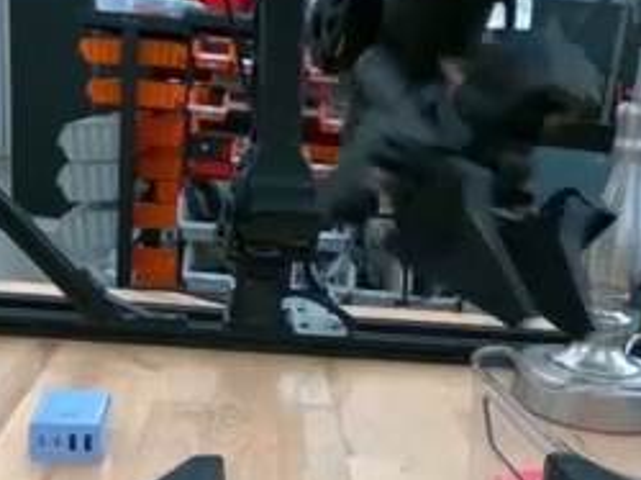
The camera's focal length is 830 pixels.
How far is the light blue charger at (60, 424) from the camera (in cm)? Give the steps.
Real size ≈ 4.7 cm
Opposite edges: (32, 423), (109, 428)
Size in the image = √((109 − 32)² + (428 − 423)²) = 77 px
Distance = focal length × real size ÷ size in the image = 830 × 4.7 ÷ 77 = 50.7 cm
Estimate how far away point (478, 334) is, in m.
0.813
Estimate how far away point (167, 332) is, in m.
0.748
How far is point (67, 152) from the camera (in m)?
2.743
